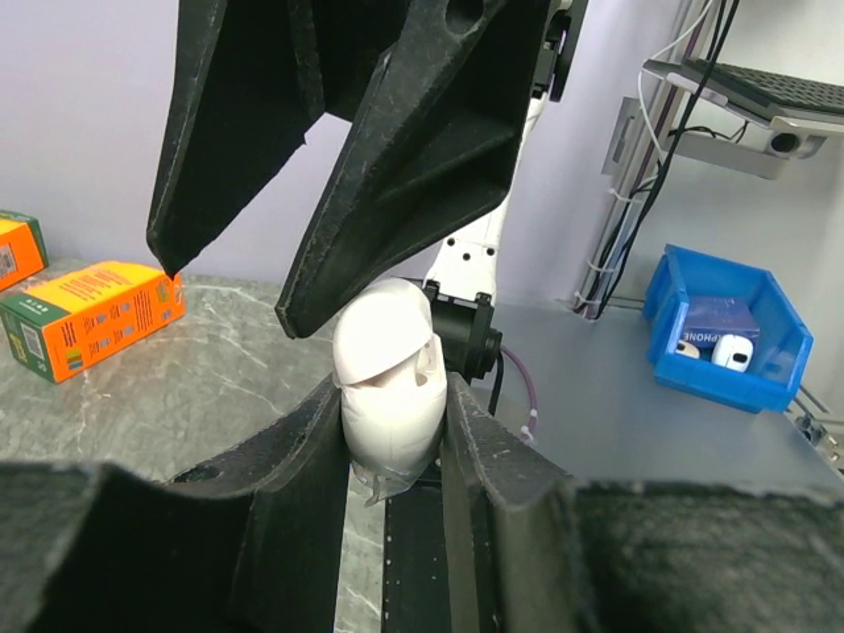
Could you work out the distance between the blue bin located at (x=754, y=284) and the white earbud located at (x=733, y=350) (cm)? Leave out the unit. 14.3
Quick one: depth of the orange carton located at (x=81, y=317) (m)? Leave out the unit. 0.502
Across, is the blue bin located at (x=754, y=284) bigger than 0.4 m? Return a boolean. False
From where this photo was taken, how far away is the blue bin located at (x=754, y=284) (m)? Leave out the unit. 0.760
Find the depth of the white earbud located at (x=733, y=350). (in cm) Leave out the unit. 68.5
